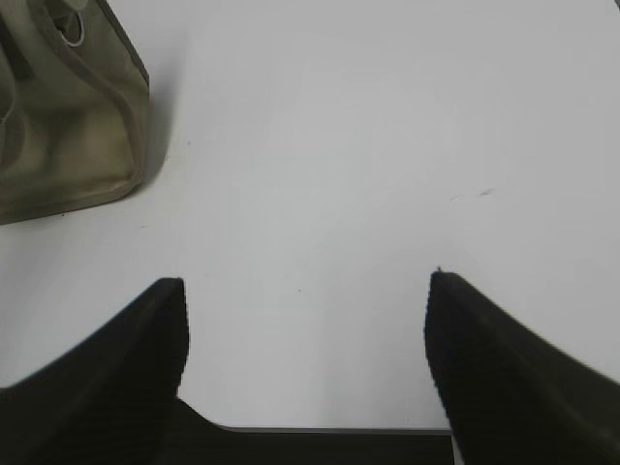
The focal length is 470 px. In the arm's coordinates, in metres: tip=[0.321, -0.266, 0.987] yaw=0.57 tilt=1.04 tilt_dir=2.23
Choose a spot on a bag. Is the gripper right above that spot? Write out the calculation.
Bag: at (68, 127)
Going straight down, the gripper lands at: (353, 450)
Offset right in the image ~ -0.215 m
Offset up in the image ~ 0.241 m
Image right, in the arm's axes = (cos(yaw), sin(yaw)) = (cos(0.57), sin(0.57)) = (0.842, 0.540)
Image up, in the arm's axes = (-sin(yaw), cos(yaw)) = (-0.540, 0.842)
Move = offset right * image right + offset up * image up = -0.215 * (0.842, 0.540) + 0.241 * (-0.540, 0.842) = (-0.311, 0.087) m
New position = tip + move = (0.321, -0.266) + (-0.311, 0.087) = (0.010, -0.179) m
Length of the move = sqrt((-0.311)**2 + 0.087**2) = 0.323 m
Lined up (within 0.02 m)? 0.323 >= 0.02, so no
